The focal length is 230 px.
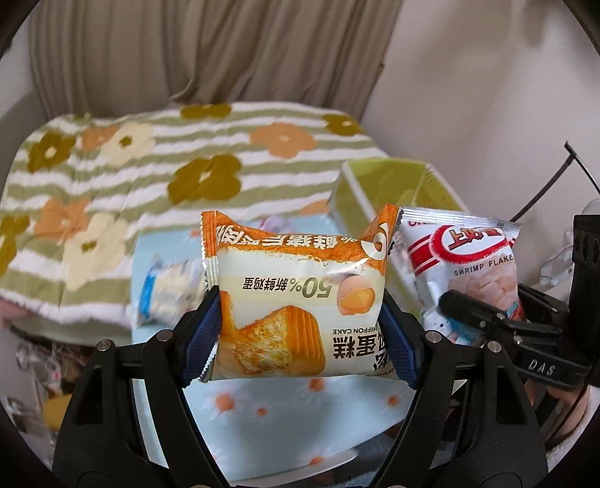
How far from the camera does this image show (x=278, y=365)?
89mm

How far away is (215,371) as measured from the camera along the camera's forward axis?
8.8 cm

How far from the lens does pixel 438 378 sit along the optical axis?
0.048 meters

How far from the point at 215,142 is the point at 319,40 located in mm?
881

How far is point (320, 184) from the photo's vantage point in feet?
2.721

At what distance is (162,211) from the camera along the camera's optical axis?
591 millimetres

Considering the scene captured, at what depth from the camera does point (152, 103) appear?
1010mm

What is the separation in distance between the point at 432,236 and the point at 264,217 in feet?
1.856

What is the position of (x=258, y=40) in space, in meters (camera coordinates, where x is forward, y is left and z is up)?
(0.945, 0.229, 1.042)

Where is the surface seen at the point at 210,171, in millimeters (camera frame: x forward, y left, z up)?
(747, 312, 203)

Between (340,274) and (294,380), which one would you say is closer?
(340,274)

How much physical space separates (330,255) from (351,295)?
0.019 m

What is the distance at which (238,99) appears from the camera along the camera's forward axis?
4.056 ft

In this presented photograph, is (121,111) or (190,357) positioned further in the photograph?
(121,111)

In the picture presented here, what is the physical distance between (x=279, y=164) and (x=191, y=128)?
18.44 inches

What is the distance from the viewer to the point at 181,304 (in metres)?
0.250

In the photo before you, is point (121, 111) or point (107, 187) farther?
point (121, 111)

